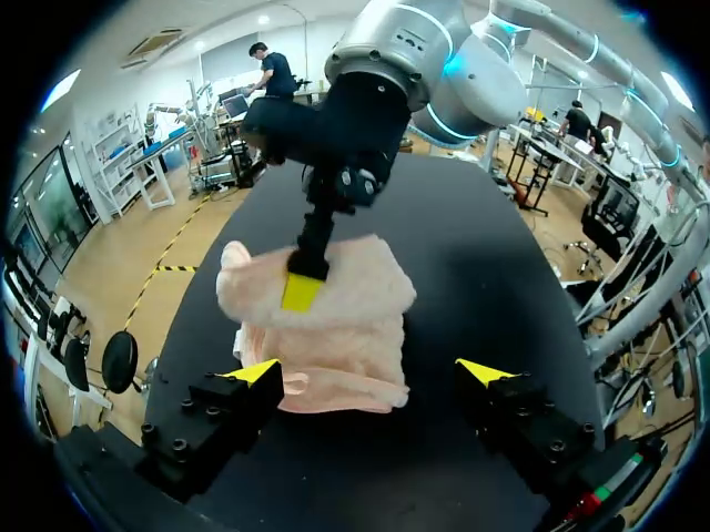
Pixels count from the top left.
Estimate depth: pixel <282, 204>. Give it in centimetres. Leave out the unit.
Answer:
46.5
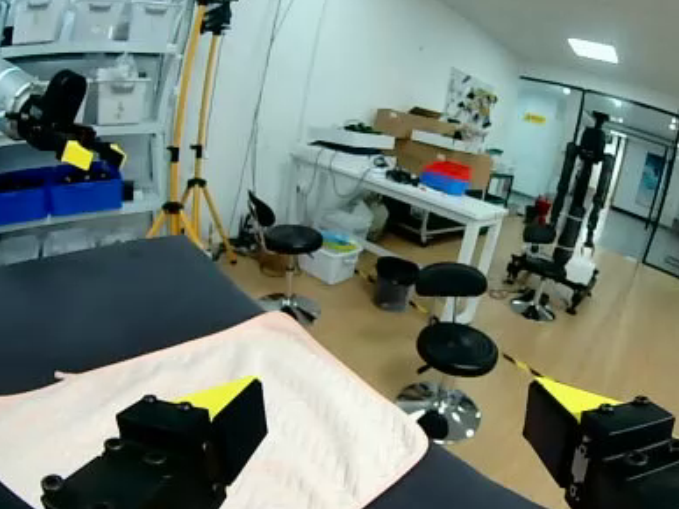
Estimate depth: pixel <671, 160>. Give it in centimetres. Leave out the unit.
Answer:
253.3
